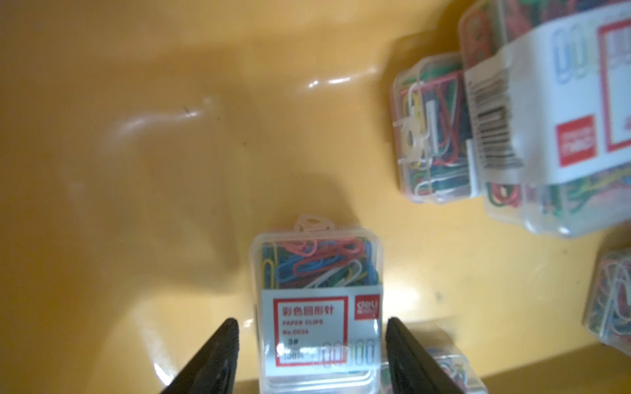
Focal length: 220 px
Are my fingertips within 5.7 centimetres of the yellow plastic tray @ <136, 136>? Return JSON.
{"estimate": false}

